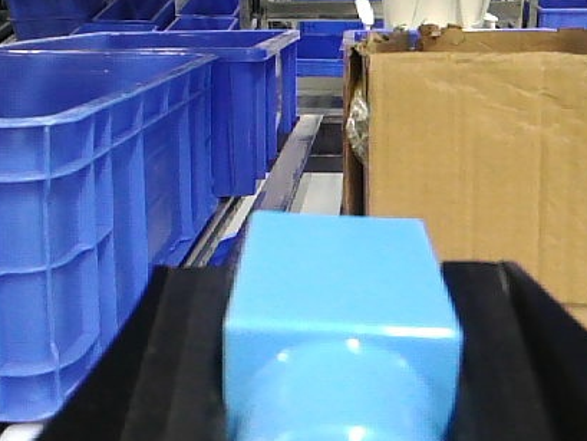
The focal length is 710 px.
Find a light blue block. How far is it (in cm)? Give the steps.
Position in the image: (342, 333)
Edge pixels: (224, 351), (459, 351)
Span in pixels = 459 − 224 = 235 px
Real span ≈ 2.9 cm
Depth = focal length × real span / span in pixels = 710 × 2.9 / 235 = 8.8 cm
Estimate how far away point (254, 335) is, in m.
0.087
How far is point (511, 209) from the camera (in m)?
0.445
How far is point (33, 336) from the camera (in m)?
0.374
